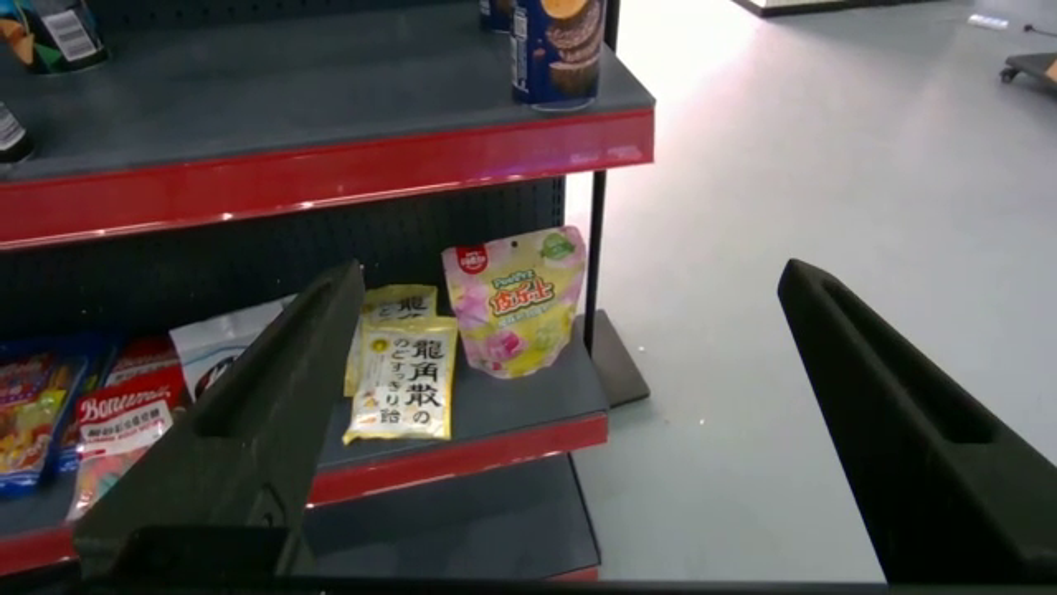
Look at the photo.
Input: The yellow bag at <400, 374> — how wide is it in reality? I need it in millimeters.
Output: About 119mm
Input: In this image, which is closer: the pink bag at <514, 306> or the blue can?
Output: The blue can
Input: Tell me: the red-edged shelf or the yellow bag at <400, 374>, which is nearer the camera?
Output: The red-edged shelf
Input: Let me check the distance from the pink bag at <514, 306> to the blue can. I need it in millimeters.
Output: About 360mm
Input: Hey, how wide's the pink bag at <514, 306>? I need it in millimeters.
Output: About 160mm
